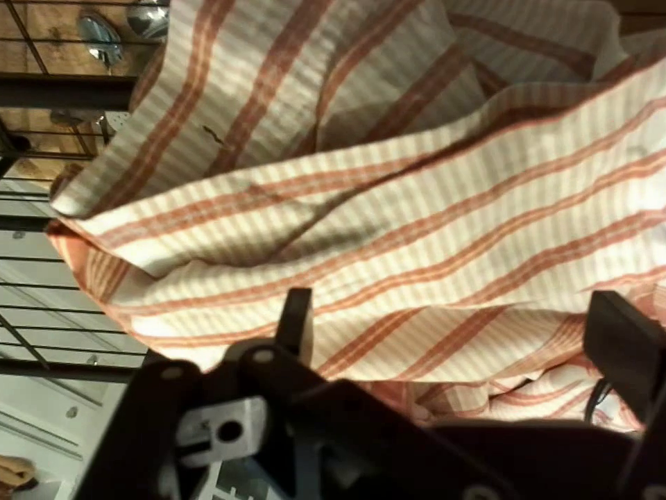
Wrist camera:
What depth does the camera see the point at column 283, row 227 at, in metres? 0.214 metres.
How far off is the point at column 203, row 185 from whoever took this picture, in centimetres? 20.4 centimetres.
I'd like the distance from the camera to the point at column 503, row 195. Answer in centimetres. 20.0 centimetres.
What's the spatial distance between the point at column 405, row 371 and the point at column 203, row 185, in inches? 5.0 inches.
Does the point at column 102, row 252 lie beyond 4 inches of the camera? Yes.
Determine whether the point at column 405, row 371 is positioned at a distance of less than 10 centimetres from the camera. No.
